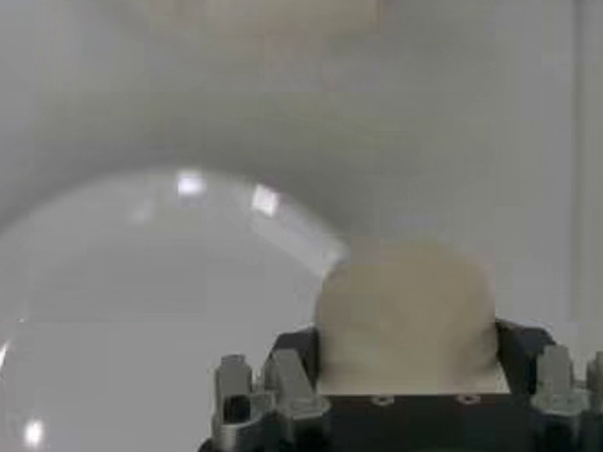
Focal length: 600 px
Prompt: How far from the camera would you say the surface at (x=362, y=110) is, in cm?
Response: The surface at (x=362, y=110) sits 48.1 cm from the camera.

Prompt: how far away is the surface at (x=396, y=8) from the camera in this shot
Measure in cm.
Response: The camera sees the surface at (x=396, y=8) at a depth of 48.9 cm.

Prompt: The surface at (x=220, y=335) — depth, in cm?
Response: The range from the camera to the surface at (x=220, y=335) is 44.5 cm.

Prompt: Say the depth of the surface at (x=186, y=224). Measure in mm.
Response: Seen from the camera, the surface at (x=186, y=224) lies at a depth of 432 mm.

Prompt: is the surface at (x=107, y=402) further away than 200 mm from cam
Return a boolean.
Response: True

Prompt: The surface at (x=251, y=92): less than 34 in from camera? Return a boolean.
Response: True

